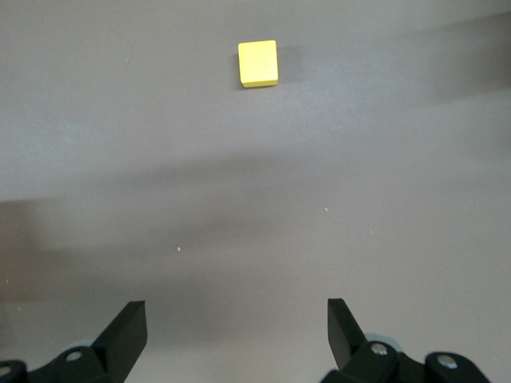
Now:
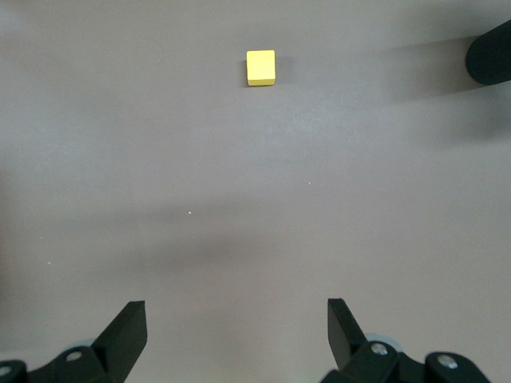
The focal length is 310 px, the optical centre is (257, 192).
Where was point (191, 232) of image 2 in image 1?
[182, 271]
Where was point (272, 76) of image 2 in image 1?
[274, 76]
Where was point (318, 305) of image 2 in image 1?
hidden
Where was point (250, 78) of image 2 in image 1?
[244, 80]
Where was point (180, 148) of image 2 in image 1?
[161, 171]
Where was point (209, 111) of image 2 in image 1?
[195, 123]
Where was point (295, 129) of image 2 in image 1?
[306, 142]
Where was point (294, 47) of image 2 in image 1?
[302, 32]
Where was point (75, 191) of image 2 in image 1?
[40, 226]
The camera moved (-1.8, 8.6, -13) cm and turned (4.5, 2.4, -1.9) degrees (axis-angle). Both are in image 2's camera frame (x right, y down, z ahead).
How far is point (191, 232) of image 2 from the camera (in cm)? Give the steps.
In image 1: (182, 271)
Lens distortion: small
With the camera's turn undone = (182, 271) rotated by (-4.5, -2.4, 1.9) degrees = (163, 296)
Shift in y = 296 − 232 = 64 px
Pixels from centre = 296 − 192 = 104 px
Depth = (focal length × move down − pixels from centre × move ahead) / shift = (310 × 8.6 − 104 × (-13)) / 64 = (2666 − (-1352)) / 64 = 4018 / 64 = 62.8 cm
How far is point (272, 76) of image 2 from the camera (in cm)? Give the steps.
In image 1: (274, 76)
Lens distortion: small
With the camera's turn undone = (274, 76) rotated by (-4.5, -2.4, 1.9) degrees = (264, 104)
Shift in y = 104 − 76 = 28 px
Pixels from centre = 104 − 192 = -88 px
Depth = (focal length × move down − pixels from centre × move ahead) / shift = (310 × 8.6 − (-88) × (-13)) / 28 = (2666 − 1144) / 28 = 1522 / 28 = 54.4 cm
